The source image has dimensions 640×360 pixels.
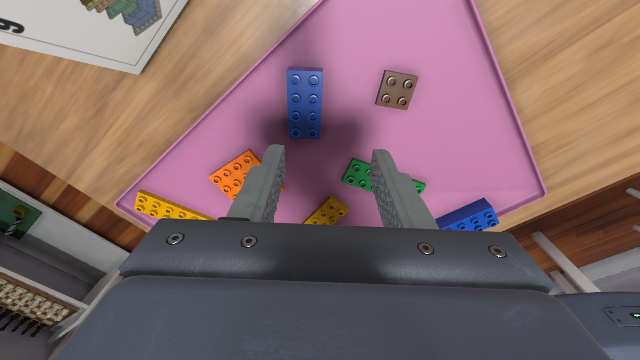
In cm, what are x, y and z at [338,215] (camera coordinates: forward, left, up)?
(31.5, -2.3, -4.5)

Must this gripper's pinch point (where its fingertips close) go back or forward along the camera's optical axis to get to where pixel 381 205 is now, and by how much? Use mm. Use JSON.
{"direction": "back", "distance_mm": 31}

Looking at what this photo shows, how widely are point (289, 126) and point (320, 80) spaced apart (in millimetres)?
52

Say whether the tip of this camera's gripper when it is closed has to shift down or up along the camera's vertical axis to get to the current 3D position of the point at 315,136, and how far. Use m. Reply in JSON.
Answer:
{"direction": "up", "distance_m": 0.030}

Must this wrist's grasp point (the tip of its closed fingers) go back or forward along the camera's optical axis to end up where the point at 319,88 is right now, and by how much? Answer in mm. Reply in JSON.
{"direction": "forward", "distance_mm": 60}

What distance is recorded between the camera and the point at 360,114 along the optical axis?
0.255 meters

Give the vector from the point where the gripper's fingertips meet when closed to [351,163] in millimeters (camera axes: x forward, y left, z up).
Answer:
(116, -30, 6)

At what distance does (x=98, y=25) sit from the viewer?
181 mm

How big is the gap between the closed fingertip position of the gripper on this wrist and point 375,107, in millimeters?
118

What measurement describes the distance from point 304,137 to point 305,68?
0.063 meters

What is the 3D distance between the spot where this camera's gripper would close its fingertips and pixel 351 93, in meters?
0.111

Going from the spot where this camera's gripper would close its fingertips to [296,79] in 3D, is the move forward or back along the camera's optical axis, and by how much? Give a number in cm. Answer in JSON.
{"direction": "forward", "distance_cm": 5.5}

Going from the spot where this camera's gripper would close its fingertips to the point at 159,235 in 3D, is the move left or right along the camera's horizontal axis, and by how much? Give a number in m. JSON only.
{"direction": "left", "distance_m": 0.051}

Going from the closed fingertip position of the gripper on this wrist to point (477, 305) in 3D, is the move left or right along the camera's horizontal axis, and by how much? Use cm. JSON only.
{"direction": "right", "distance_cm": 3.1}

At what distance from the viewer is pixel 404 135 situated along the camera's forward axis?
0.876ft

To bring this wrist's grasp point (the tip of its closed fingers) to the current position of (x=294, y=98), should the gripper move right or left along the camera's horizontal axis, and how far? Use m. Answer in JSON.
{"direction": "left", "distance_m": 0.028}

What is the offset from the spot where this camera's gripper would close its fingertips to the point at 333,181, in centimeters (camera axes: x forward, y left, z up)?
(13.7, -1.1, -1.5)

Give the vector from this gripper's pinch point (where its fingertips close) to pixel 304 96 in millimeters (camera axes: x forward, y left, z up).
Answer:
(64, 19, 63)

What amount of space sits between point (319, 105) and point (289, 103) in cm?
2.8

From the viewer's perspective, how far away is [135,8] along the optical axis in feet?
0.609
